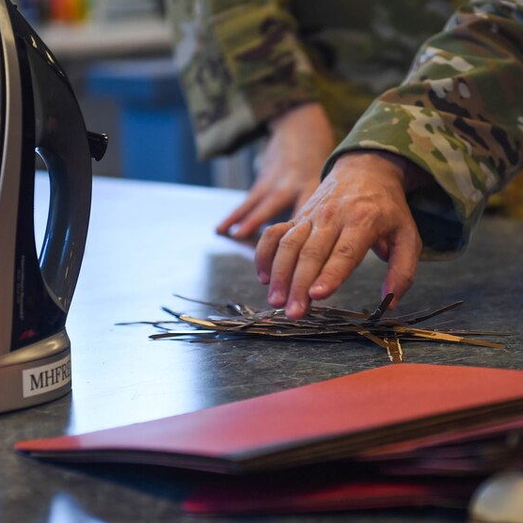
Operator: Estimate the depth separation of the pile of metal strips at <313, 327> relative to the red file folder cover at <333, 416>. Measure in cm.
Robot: 24.5
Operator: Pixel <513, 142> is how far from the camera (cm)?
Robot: 130.6
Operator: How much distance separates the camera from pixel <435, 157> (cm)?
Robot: 124.9
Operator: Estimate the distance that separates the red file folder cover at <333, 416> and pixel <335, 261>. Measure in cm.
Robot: 26.2
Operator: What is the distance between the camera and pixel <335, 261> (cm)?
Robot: 116.3
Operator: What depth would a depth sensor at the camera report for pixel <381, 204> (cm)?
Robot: 120.7
